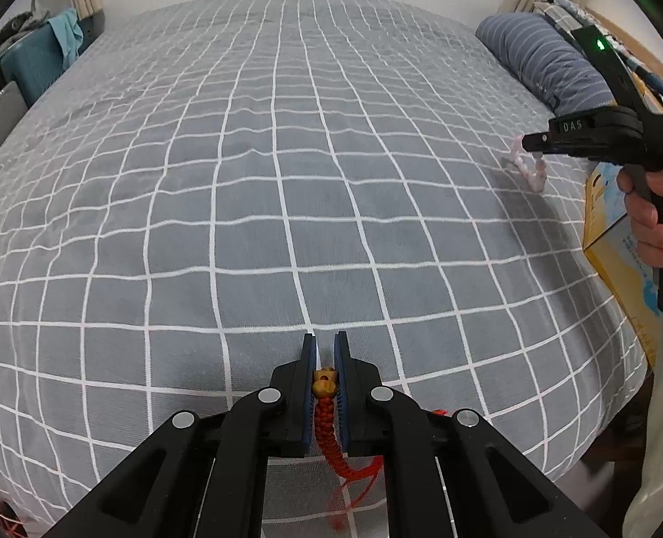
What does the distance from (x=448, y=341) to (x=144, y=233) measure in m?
0.216

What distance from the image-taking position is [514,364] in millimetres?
153

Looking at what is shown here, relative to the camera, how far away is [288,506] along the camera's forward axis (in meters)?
0.101

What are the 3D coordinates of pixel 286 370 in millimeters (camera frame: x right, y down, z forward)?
(-16, 36, 94)

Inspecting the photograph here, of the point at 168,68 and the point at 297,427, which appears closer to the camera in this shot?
the point at 297,427

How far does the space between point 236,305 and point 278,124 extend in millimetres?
178

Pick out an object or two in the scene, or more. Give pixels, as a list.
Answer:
- red braided bracelet [329, 428]

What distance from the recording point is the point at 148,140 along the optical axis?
0.208m

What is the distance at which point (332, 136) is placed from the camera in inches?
9.26

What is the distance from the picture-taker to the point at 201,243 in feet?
0.533

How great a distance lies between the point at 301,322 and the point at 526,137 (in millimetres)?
273

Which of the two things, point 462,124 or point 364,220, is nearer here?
point 364,220

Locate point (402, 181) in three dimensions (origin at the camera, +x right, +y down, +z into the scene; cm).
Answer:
(5.8, -7.2, 21.4)

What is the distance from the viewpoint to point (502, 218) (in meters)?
0.215

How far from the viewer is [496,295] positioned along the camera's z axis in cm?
18.0

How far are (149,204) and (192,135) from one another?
8.9 cm

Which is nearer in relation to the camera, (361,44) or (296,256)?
(296,256)

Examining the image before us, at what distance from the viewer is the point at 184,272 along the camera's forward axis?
153 mm
